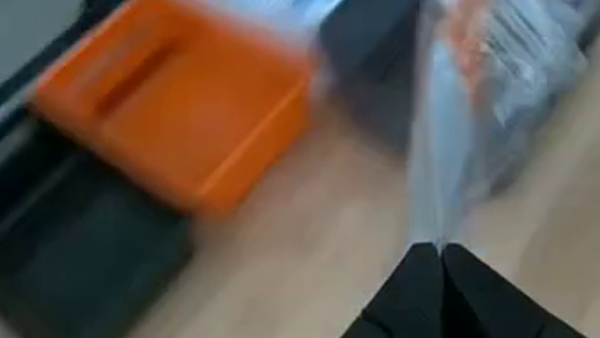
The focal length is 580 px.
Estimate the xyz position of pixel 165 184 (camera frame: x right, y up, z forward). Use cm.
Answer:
(-7.3, -0.9, 33.0)

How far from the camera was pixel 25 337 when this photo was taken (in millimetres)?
325

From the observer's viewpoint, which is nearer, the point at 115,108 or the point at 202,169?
the point at 202,169

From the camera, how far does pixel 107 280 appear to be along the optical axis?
373 mm

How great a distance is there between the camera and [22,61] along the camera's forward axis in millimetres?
1737

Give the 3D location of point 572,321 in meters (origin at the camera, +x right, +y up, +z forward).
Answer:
(0.151, -0.085, 0.300)

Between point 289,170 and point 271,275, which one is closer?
point 271,275

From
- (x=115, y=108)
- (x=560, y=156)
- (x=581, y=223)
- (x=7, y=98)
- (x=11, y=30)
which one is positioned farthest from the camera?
(x=11, y=30)

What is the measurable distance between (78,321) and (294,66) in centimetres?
20.1

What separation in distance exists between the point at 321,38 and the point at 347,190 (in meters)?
0.098

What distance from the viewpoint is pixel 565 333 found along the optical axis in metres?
0.066

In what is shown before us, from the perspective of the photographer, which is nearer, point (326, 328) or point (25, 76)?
point (326, 328)

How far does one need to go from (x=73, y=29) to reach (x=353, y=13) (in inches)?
62.83

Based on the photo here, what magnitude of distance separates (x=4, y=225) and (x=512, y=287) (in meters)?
0.393

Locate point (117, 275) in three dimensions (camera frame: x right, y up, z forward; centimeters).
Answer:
(-11.0, -6.5, 37.3)

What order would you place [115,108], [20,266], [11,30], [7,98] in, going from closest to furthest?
[20,266], [115,108], [7,98], [11,30]

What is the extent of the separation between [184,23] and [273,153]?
0.409ft

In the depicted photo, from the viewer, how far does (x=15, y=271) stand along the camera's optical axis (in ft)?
1.275

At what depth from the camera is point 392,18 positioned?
0.390 meters

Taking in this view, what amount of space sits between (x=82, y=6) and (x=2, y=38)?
242mm

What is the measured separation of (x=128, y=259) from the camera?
0.377 metres

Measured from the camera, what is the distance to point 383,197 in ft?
1.189

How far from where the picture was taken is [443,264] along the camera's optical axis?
9.3 centimetres
